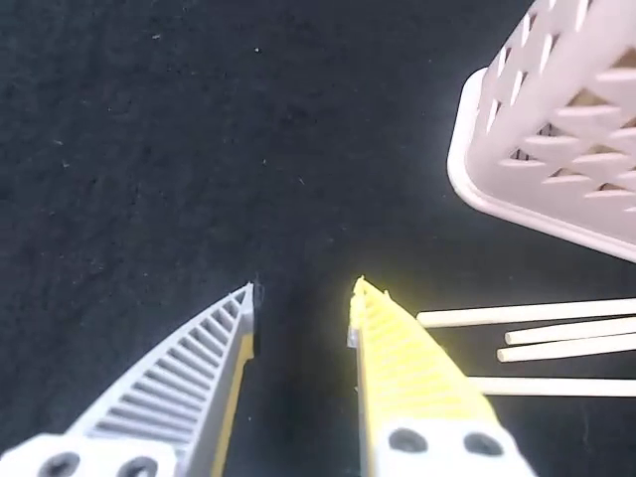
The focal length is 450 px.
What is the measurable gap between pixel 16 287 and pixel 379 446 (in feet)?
0.428

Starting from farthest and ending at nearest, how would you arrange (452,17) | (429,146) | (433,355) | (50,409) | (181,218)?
(452,17) → (429,146) → (181,218) → (50,409) → (433,355)

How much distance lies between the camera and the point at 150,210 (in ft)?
0.538

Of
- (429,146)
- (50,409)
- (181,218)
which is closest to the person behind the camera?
(50,409)

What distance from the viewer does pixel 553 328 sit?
170mm

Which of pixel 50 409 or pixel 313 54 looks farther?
pixel 313 54

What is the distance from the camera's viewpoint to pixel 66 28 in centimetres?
18.5

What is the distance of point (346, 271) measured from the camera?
0.167 meters

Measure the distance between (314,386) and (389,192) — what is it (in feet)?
0.264

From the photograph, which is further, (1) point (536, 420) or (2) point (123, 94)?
(2) point (123, 94)

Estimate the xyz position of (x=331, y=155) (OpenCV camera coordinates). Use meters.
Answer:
(0.010, -0.031, 0.184)

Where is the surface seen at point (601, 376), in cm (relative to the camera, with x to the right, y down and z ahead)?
(10.8, 5.3, 16.6)

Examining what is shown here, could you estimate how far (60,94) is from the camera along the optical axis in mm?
174

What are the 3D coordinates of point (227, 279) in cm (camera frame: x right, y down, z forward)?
(-2.8, 1.7, 15.9)

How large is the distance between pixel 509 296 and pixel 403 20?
0.450ft

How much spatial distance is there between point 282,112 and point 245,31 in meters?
0.044

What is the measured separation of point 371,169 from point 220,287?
0.077 metres

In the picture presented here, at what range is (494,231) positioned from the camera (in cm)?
18.2

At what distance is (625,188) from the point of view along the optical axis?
0.497 ft

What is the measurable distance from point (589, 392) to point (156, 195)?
17.3cm

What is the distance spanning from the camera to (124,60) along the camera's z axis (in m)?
0.185

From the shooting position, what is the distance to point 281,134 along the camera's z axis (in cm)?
18.4
